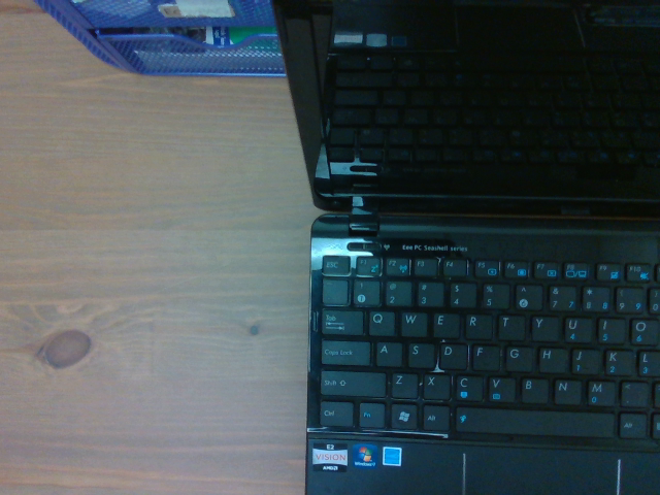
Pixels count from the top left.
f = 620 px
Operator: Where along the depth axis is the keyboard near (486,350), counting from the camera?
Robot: Roughly 0.33 m.
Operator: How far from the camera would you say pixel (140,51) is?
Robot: Roughly 0.36 m.
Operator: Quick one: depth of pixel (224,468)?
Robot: Roughly 0.37 m.
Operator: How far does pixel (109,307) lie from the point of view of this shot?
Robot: Roughly 0.38 m.
